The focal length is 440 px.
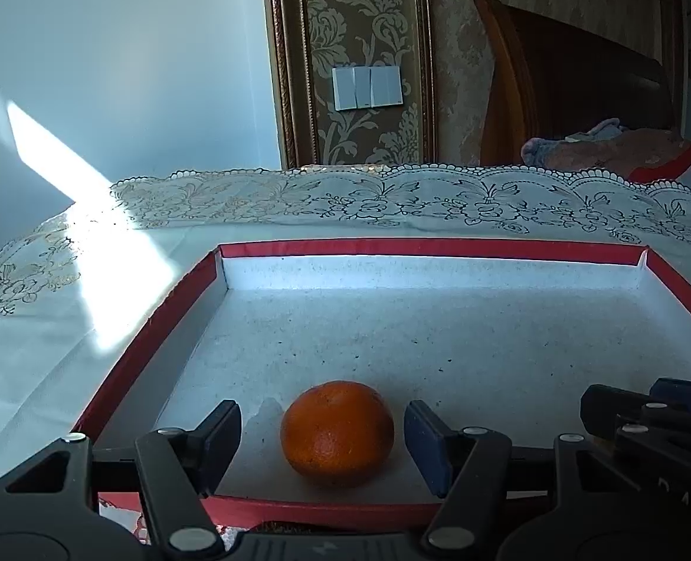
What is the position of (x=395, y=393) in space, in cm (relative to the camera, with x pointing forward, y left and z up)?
(20.9, -2.4, -5.4)

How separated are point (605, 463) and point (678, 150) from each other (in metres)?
1.803

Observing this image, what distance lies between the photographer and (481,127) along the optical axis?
1.168m

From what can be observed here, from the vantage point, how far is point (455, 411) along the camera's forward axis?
0.639 ft

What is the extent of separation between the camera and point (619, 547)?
0.049 m

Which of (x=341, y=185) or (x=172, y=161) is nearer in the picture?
(x=341, y=185)

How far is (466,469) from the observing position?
8.1 cm

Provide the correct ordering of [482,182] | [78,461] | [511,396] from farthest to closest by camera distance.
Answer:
1. [482,182]
2. [511,396]
3. [78,461]

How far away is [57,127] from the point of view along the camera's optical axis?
623 mm

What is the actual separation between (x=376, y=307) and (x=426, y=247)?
0.172 ft

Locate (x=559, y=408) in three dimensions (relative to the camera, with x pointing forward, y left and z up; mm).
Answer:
(189, -104, -60)

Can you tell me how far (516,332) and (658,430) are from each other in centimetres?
15.9

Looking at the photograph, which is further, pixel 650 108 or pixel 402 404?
pixel 650 108

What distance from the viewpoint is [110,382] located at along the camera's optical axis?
0.174m

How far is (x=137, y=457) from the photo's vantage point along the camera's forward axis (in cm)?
8.5

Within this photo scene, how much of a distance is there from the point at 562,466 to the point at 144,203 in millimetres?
557

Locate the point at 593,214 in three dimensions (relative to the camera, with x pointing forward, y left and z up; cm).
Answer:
(42.6, -27.2, 7.5)

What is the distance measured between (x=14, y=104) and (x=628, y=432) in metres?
0.863

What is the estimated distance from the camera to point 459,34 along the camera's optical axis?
3.321 feet

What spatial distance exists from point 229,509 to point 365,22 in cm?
91.8

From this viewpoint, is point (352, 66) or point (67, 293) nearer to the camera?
point (67, 293)

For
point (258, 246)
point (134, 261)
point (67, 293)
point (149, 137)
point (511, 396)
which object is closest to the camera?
point (511, 396)

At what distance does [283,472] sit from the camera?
0.551ft
